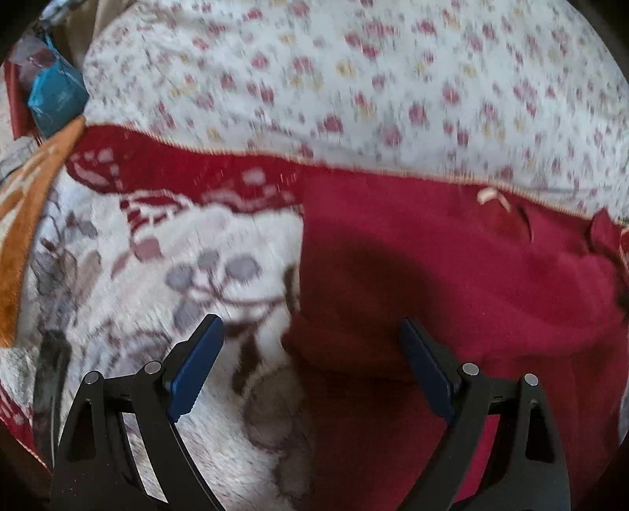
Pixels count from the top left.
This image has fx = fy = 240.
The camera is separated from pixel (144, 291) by 15.9 cm.
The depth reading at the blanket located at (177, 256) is 16.9 cm.
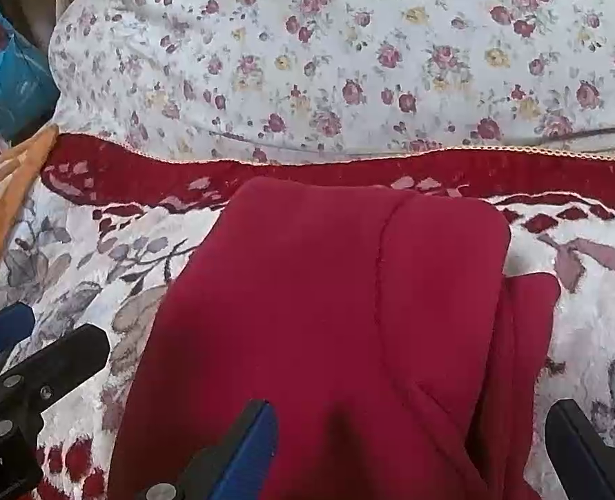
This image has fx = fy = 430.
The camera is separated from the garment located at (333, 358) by 16.3 cm.
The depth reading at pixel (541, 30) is 35.4 cm.
